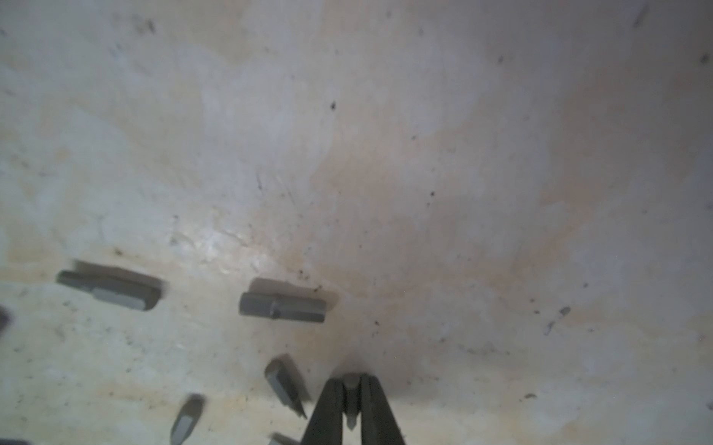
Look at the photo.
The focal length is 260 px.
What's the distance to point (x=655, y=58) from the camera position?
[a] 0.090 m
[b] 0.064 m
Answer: b
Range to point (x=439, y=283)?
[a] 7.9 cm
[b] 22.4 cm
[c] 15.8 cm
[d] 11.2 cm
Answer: a
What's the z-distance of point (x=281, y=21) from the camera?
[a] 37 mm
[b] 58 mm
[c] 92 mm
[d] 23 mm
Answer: b
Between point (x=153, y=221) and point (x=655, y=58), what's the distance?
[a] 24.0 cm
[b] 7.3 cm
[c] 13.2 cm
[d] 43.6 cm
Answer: c
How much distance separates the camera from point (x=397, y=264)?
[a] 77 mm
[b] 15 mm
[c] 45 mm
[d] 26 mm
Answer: a
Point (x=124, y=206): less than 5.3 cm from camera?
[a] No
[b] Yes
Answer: a
